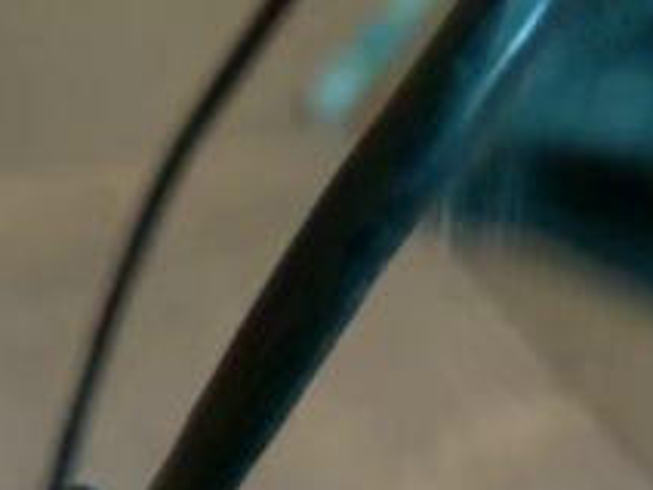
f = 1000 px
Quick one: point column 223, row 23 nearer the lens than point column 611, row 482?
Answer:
yes
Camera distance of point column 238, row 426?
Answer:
0.079 m
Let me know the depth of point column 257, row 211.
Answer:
0.984 m
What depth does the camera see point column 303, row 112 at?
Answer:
1.162 m
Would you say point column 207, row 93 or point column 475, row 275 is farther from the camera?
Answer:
point column 475, row 275
